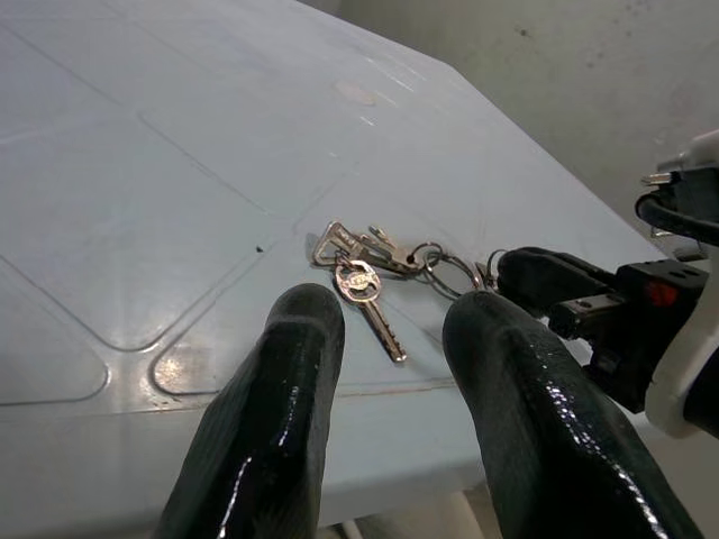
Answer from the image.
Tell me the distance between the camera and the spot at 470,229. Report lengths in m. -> I'd say 0.331m.
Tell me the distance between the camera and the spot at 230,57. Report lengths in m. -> I'd say 0.392m.
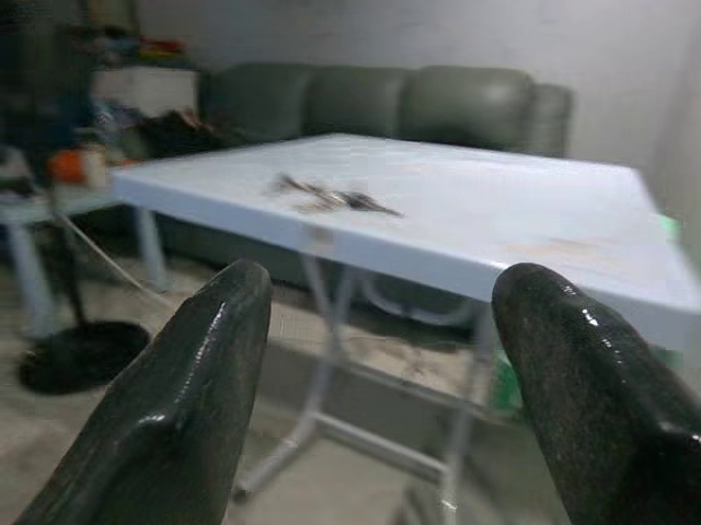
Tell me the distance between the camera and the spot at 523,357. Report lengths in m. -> I'd say 0.088m.
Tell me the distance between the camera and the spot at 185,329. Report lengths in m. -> I'd say 0.069m.
